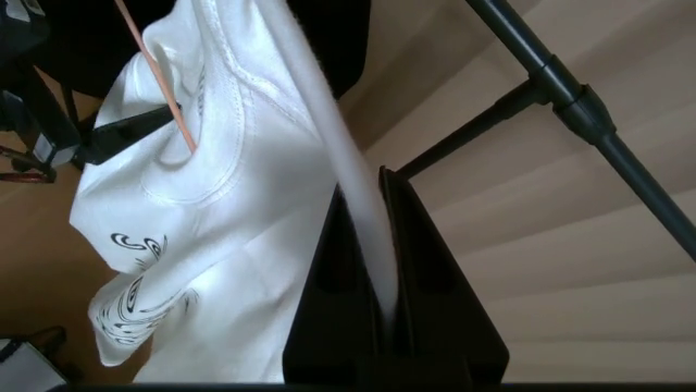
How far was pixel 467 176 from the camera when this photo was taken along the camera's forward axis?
2.477 feet

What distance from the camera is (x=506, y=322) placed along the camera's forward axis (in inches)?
41.15

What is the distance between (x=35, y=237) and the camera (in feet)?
3.331

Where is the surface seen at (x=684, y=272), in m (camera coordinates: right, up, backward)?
(0.607, -0.139, -0.615)

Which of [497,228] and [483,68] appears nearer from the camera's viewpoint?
[483,68]

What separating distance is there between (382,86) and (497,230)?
1.378 ft

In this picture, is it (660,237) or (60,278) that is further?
(60,278)

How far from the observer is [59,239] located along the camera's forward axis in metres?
1.042

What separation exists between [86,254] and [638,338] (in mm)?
1502

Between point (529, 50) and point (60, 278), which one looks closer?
point (529, 50)

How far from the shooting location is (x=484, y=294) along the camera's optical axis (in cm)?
100.5

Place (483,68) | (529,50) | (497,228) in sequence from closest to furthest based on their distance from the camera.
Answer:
(529,50) → (483,68) → (497,228)

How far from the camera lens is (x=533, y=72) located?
29.6 cm

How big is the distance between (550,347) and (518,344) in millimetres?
105

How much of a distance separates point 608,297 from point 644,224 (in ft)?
0.788

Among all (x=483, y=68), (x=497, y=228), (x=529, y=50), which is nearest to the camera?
(x=529, y=50)

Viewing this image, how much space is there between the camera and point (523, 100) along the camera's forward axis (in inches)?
12.57

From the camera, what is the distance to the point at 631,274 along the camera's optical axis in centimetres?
68.2

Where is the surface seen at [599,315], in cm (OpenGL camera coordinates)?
(59.5, -28.0, -80.5)

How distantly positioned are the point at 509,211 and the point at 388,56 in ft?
1.356

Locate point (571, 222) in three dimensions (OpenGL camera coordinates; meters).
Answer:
(0.444, -0.053, -0.679)

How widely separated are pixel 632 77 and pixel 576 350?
2.647 ft

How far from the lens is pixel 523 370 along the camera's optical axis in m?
1.186
